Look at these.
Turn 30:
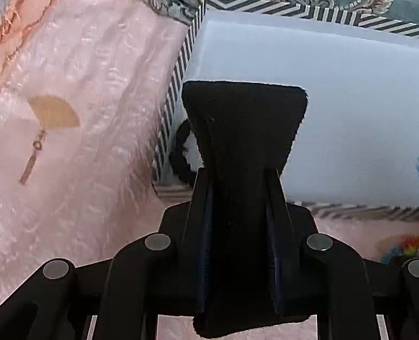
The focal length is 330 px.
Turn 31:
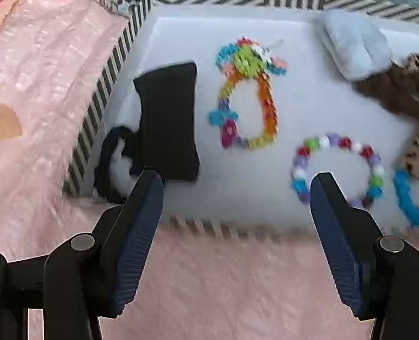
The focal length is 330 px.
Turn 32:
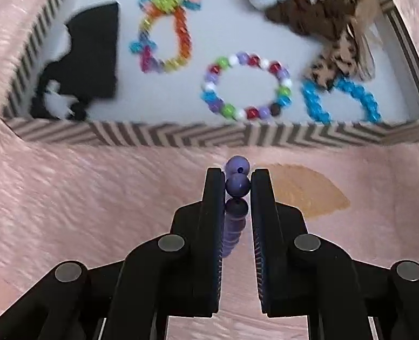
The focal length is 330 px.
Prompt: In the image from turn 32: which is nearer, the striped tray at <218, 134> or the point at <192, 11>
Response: the striped tray at <218, 134>

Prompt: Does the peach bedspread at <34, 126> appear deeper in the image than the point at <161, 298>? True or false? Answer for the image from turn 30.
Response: true

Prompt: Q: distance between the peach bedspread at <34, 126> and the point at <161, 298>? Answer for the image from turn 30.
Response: 11.6 inches

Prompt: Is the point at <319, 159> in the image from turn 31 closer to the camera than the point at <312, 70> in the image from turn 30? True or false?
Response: true

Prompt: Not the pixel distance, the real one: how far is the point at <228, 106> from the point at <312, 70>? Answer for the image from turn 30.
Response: 9.0 inches

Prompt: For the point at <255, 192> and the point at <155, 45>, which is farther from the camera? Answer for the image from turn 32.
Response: the point at <155, 45>

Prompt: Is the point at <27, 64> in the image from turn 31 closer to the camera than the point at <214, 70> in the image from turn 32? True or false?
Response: false

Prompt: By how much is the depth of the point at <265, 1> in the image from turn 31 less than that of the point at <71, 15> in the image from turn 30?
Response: 2.9 inches

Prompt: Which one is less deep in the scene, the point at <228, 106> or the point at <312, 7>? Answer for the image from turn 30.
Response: the point at <228, 106>

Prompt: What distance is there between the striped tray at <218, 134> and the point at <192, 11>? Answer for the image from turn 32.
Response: 5.8 inches

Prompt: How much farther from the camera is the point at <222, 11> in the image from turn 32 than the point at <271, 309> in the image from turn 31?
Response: 3.6 inches

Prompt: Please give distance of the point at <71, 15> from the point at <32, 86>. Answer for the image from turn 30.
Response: 4.4 inches

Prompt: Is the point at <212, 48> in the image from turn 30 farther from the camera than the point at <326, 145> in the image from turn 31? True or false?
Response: true

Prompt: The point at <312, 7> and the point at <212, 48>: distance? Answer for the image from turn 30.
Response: 4.7 inches

